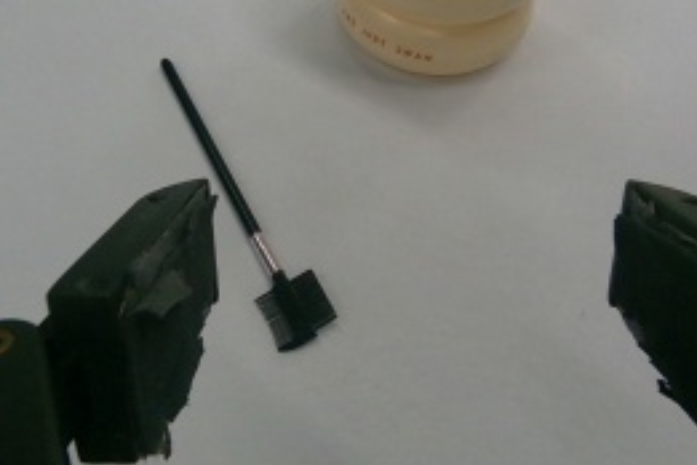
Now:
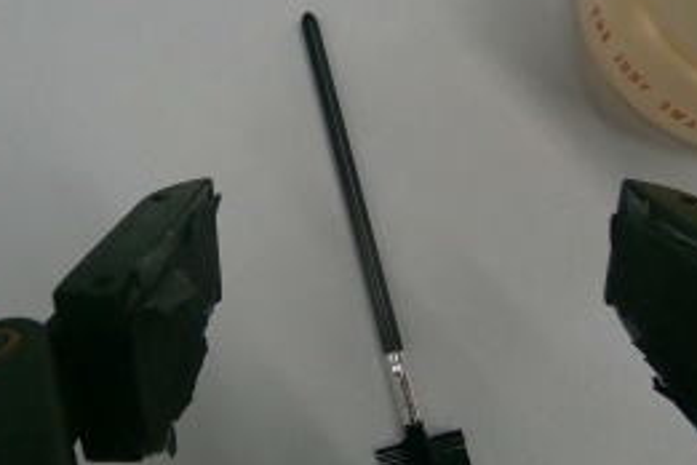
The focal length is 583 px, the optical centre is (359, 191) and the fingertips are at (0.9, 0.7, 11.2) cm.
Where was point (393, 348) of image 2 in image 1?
[254, 230]
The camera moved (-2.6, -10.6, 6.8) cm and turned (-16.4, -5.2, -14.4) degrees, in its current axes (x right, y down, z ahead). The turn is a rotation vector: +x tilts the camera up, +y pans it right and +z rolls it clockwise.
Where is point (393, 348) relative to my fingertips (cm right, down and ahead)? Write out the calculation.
Same point in image 1: (254, 230)
Lens distortion: small
Without the rotation = (254, 230) rotated by (16.4, 5.2, 14.4) degrees = (320, 42)
Disparity in y = 42 - 348 = -306 px
Pixels from centre = 42 - 191 = -149 px
Depth = (focal length * move down - pixels from centre * move ahead) / disparity = (583 * (-10.6) - (-149) * 6.8) / (-306) = (-6179.8 - (-1013.2)) / (-306) = -5166.6 / (-306) = 16.9 cm
Right of the camera = (x - centre x) * depth / focal length = (393 - 359) * 16.9 / 583 = 1.0 cm
Down from the camera = (y - centre y) * depth / focal length = (348 - 191) * 16.9 / 583 = 4.6 cm
Offset = (right, down, depth) - fingertips = (1.0, 4.6, 16.9) - (0.9, 0.7, 11.2) = (0.1, 3.9, 5.7) cm
Between the fingers? no
